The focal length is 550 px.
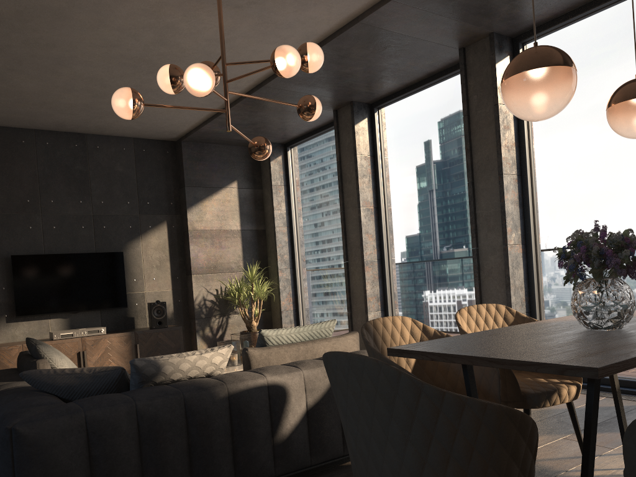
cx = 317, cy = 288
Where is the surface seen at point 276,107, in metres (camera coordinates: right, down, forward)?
(-0.47, -2.06, 6.23)

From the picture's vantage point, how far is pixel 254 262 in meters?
7.97

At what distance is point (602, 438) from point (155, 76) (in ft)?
15.6

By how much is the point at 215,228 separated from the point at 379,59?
350cm

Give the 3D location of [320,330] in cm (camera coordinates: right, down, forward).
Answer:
(2, 25, 324)

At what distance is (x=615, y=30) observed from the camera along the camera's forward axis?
4.12 meters

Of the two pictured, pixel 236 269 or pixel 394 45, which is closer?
pixel 394 45

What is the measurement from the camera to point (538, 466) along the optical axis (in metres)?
2.79

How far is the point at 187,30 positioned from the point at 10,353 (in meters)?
3.88

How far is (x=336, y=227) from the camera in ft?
23.3

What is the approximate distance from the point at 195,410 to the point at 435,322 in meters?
3.83

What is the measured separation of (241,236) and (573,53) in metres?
4.82

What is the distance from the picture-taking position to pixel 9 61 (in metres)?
4.64

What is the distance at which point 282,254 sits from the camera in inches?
309

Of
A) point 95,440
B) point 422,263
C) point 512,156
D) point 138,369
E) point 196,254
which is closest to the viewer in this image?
point 95,440

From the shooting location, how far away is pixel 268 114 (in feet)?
21.3

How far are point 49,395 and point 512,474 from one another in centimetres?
209

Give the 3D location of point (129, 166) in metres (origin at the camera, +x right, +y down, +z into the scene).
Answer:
(-2.46, -1.60, 7.17)

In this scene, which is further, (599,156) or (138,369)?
(599,156)

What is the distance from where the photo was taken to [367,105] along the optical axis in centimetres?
633

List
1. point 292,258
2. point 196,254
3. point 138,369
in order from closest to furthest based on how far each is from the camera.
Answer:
1. point 138,369
2. point 196,254
3. point 292,258

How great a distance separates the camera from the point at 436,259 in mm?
5747

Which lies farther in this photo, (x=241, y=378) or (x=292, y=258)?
(x=292, y=258)
